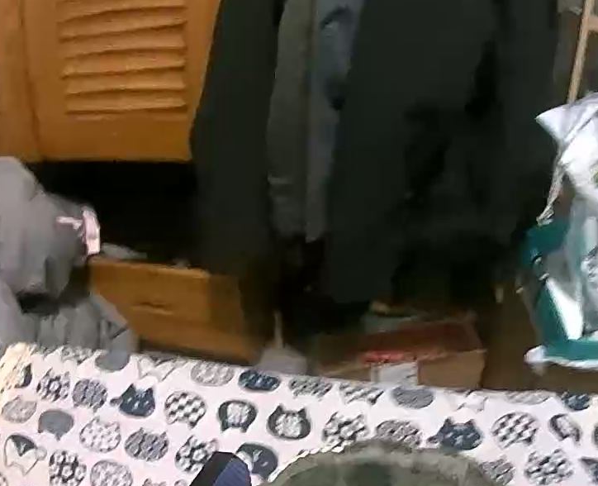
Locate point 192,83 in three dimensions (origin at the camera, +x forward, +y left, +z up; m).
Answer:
(0.698, 0.161, 0.229)

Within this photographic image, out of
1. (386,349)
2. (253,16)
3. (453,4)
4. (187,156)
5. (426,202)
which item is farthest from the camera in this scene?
(386,349)

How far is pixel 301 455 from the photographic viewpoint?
1.344 ft

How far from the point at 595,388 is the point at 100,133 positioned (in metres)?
0.835

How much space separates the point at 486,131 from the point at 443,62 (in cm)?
13.3

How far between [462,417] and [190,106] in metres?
0.560

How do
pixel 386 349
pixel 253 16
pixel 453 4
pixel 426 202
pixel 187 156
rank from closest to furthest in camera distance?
pixel 453 4 < pixel 253 16 < pixel 426 202 < pixel 187 156 < pixel 386 349

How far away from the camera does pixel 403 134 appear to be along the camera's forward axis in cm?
55.0

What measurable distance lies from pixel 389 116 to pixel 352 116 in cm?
4.4

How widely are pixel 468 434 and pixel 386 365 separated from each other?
37.0 cm

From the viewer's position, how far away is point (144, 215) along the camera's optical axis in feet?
3.287

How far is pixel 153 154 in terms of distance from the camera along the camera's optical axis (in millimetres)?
774

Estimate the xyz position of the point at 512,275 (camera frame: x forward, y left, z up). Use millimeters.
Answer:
(701, -313, -44)

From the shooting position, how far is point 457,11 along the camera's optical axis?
51.9 cm

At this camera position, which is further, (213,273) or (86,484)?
(213,273)

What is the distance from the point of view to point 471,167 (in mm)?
660

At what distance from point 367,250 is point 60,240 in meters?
0.505

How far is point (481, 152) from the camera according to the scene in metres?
0.638

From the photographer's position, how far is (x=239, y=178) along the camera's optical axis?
0.664 m

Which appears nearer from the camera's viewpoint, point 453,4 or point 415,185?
point 453,4

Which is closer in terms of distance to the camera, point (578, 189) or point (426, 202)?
point (578, 189)

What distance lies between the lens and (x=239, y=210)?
68.2 centimetres

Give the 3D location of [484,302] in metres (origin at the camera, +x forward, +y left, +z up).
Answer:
(0.833, -0.320, -0.100)
